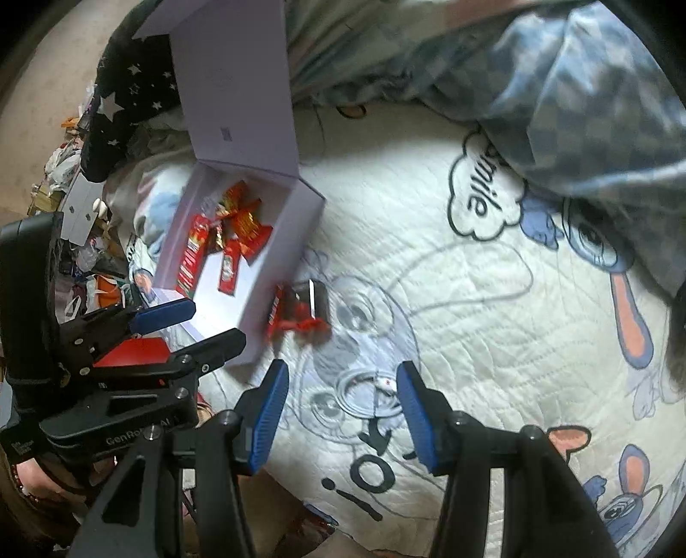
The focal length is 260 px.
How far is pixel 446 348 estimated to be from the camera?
0.224 meters

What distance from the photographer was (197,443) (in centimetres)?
6.2

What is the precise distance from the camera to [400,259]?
252mm

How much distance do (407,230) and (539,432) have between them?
22.1 cm

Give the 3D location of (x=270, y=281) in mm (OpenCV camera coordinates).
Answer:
(-76, -12, 278)

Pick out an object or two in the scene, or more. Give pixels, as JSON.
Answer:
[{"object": "coiled white cable", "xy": [365, 393]}]

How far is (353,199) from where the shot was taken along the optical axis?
0.280m

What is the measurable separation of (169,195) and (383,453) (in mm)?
465

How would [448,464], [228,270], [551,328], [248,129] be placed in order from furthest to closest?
[228,270] → [248,129] → [551,328] → [448,464]

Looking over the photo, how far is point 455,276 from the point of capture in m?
0.230

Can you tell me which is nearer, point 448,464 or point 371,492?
point 448,464

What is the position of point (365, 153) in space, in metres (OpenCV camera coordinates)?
(0.029, -0.164, 0.283)

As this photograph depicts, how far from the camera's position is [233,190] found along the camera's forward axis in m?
0.335

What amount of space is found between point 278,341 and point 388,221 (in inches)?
7.01

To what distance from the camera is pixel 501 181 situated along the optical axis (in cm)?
21.8

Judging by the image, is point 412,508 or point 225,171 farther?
point 225,171

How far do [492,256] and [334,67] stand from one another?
293 millimetres

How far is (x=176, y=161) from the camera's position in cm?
34.5
